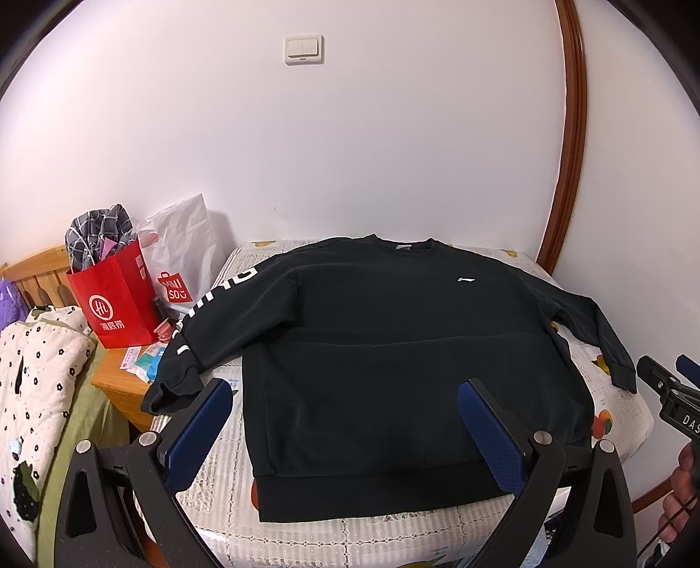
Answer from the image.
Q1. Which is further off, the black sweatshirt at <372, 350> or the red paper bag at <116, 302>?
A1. Probably the red paper bag.

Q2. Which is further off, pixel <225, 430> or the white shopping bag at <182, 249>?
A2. Probably the white shopping bag at <182, 249>.

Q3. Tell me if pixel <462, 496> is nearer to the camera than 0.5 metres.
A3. Yes.

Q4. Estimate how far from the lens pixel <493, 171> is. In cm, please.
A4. About 62.9 centimetres from the camera.

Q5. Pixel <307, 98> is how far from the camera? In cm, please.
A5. Pixel <307, 98> sits about 51.0 centimetres away.

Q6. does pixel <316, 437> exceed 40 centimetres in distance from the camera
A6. No.

